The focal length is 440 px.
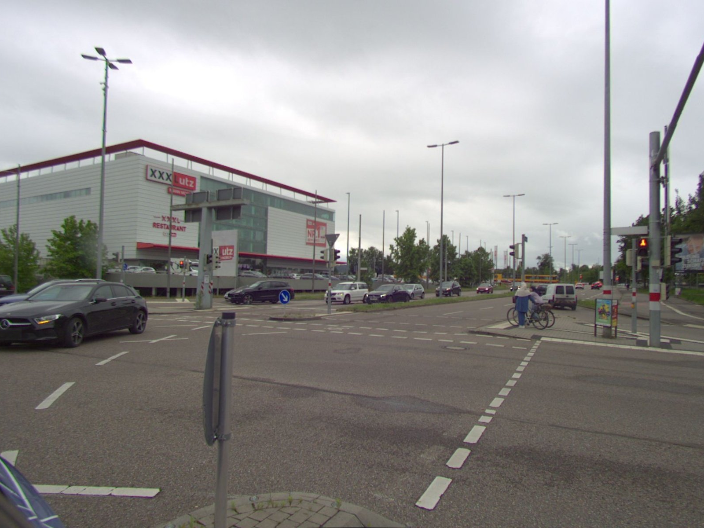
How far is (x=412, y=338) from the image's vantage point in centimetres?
1304

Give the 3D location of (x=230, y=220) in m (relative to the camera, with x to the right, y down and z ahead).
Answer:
(-6.83, -2.40, 24.81)

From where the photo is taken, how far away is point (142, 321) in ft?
41.8

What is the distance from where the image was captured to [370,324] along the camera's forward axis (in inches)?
685

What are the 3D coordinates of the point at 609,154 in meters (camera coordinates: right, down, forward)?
(8.67, -3.58, 14.58)

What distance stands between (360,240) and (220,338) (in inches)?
1752

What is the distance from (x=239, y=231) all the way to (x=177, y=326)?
26540 mm

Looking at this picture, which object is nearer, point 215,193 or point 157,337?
point 157,337

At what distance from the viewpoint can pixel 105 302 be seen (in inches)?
447

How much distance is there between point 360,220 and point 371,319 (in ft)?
122

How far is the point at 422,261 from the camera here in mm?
72899

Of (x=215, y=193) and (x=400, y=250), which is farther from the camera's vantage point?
(x=400, y=250)

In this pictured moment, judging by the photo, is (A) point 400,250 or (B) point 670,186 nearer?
(B) point 670,186

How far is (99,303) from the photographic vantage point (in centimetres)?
1095

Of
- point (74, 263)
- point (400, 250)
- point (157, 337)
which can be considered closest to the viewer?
point (157, 337)

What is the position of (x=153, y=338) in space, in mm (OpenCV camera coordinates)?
(-5382, 1959, 12031)

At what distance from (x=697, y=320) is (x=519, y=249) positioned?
44.7ft

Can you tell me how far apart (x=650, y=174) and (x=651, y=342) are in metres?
5.12

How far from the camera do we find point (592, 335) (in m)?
15.3

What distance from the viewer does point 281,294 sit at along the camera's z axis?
18.8 m

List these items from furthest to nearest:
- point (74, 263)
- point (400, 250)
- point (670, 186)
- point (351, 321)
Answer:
point (400, 250) > point (74, 263) > point (351, 321) > point (670, 186)

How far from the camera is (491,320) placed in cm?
2014

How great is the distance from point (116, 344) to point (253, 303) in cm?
1996
